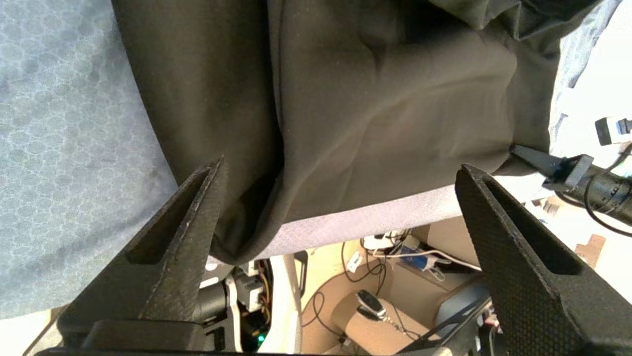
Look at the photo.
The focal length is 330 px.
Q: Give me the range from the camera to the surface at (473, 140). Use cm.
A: Looks like 42.1 cm.
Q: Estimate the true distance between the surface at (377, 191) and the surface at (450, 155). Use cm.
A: Around 13.0 cm.
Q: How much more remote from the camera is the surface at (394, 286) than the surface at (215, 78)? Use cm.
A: It's 129.7 cm farther away.
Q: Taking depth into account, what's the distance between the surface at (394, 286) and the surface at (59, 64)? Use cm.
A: 150.2 cm
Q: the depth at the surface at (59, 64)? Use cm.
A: It's roughly 15.7 cm from the lens.
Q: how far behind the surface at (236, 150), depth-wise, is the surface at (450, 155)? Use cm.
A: About 18.9 cm further away.
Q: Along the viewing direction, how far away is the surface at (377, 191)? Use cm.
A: The camera is 31.2 cm from the surface at (377, 191).
